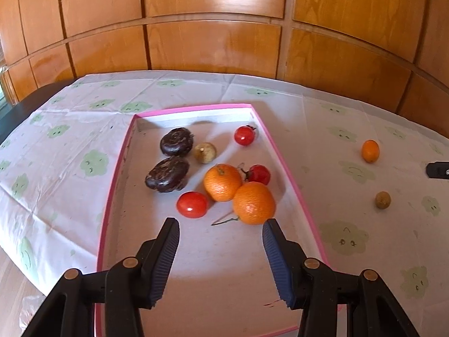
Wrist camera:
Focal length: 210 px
Operator: At a 5 centimetres opening, is the small tan fruit located at (204, 153) narrow enough for the gripper fingers?
Robot: yep
Operator: Moving the small tan fruit located at (204, 153) horizontally to reach the pink-rimmed tray located at (283, 164): right or left?
Robot: right
Operator: Which side is the small orange fruit located at (370, 151) on compared to the small tan fruit located at (204, 153) in the image, right or left?
Robot: right
Operator: in the frame, does the white cloth located at (53, 161) sit left or right of the pink-rimmed tray located at (283, 164)?
Robot: left
